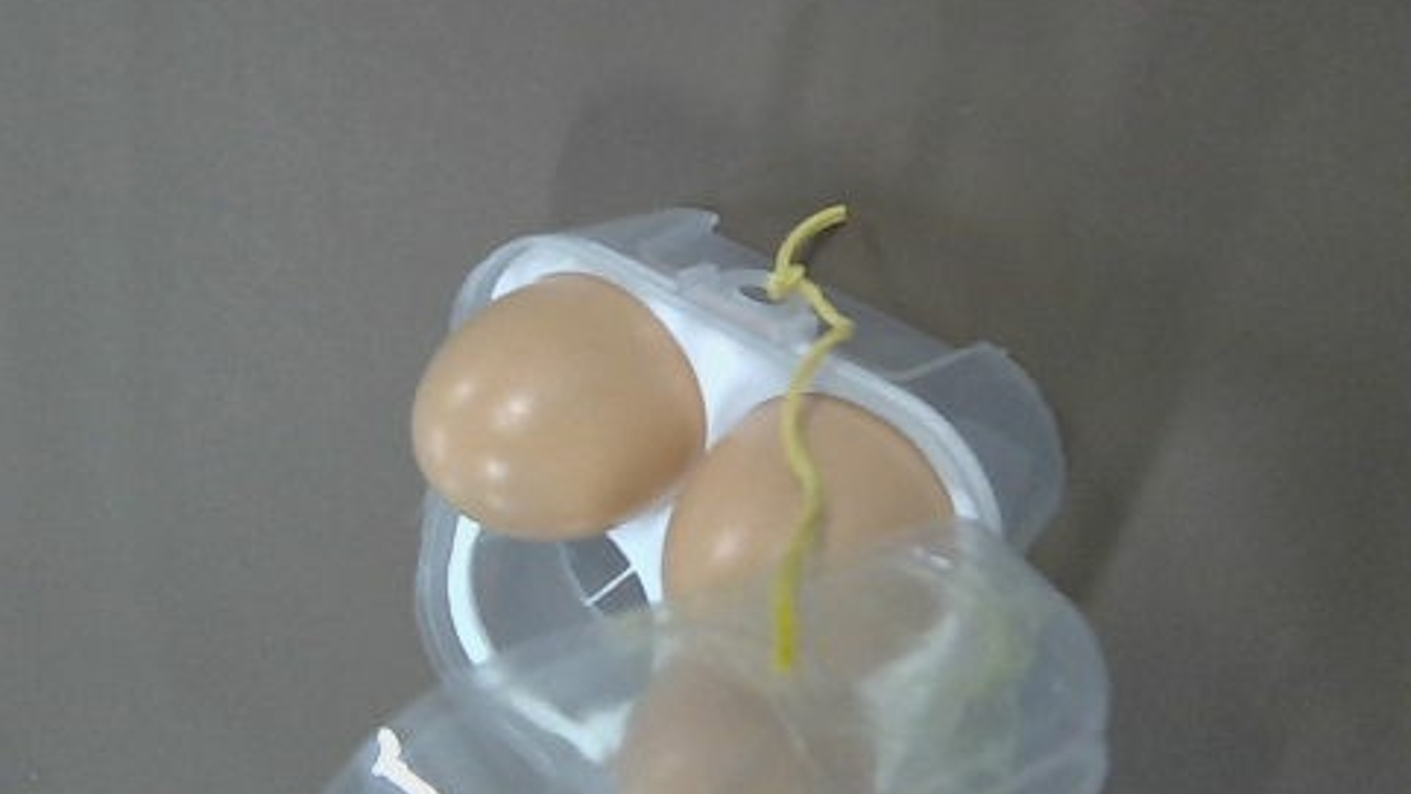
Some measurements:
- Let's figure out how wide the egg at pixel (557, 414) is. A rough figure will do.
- I'd say 4 cm.
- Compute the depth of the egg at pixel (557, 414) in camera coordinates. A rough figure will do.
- The depth is 20 cm.
